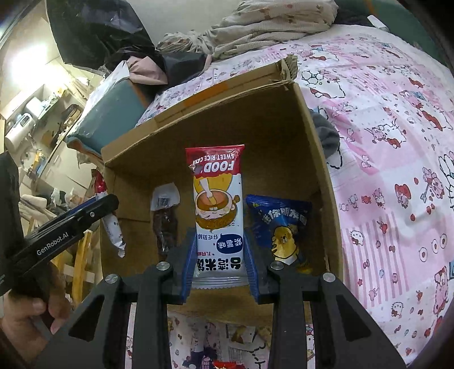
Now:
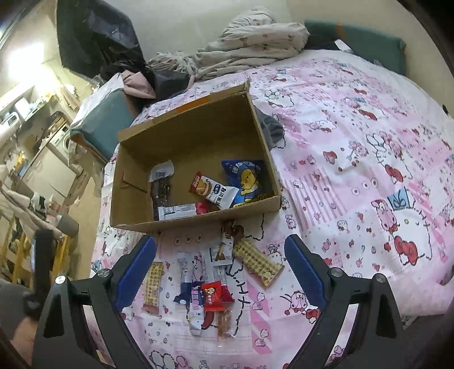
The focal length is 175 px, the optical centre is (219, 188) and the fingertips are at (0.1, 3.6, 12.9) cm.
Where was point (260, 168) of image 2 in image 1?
[305, 221]
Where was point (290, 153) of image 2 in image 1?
[349, 180]
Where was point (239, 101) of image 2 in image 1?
[280, 96]
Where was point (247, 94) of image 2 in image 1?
[294, 85]
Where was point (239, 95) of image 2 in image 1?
[278, 86]
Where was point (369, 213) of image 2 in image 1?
[428, 291]
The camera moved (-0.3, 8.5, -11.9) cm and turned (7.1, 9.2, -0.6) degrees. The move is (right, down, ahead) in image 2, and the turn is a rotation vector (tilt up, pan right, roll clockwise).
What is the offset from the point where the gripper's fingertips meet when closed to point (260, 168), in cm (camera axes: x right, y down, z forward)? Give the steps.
Match in image 1: (305, 221)
Lens distortion: large, but it mostly cancels out here
Without the rotation = (305, 221) rotated by (-7.1, -9.2, 0.6) degrees = (274, 242)
Disparity in y = 242 - 168 = 74 px
Pixels from centre = 242 - 188 = 54 px
Depth = (focal length · move down - pixels from centre · move ahead) / disparity = (175 · 8.5 - 54 · (-11.9)) / 74 = (1487.5 - (-642.6)) / 74 = 2130.1 / 74 = 28.8 cm
Right of the camera = (x - centre x) · depth / focal length = (260 - 219) · 28.8 / 175 = 6.7 cm
Down from the camera = (y - centre y) · depth / focal length = (168 - 188) · 28.8 / 175 = -3.3 cm
Offset = (right, down, depth) - fingertips = (6.7, -3.3, 28.8) - (0.1, 3.6, 12.9) = (6.6, -6.9, 15.9) cm
Would closing now pinch that exact spot? no
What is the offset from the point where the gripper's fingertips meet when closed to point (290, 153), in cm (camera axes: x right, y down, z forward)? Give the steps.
Match in image 1: (349, 180)
Lens distortion: large, but it mostly cancels out here
Without the rotation = (349, 180) rotated by (-7.1, -9.2, 0.6) degrees = (310, 203)
Disparity in y = 203 - 153 = 50 px
Pixels from centre = 203 - 188 = 15 px
Depth = (focal length · move down - pixels from centre · move ahead) / disparity = (175 · 8.5 - 15 · (-11.9)) / 50 = (1487.5 - (-178.5)) / 50 = 1666 / 50 = 33.3 cm
Right of the camera ≈ 14.6 cm
Down from the camera ≈ -7.2 cm
Offset = (right, down, depth) - fingertips = (14.6, -7.2, 33.3) - (0.1, 3.6, 12.9) = (14.5, -10.8, 20.4) cm
Would closing now pinch that exact spot? no
